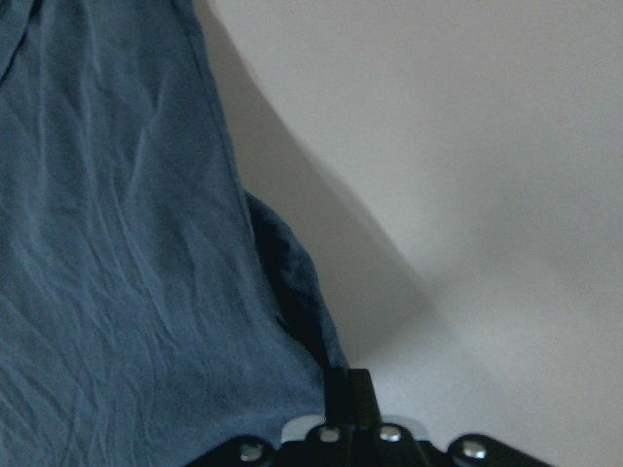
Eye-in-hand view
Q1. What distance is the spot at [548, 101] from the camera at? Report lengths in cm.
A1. 16.3

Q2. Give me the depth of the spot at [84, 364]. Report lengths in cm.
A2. 23.1

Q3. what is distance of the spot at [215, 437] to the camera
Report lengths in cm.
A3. 20.3

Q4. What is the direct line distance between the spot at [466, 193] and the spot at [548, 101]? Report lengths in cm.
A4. 4.3

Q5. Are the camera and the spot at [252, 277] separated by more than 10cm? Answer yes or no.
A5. yes

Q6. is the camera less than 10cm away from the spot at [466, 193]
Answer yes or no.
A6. no

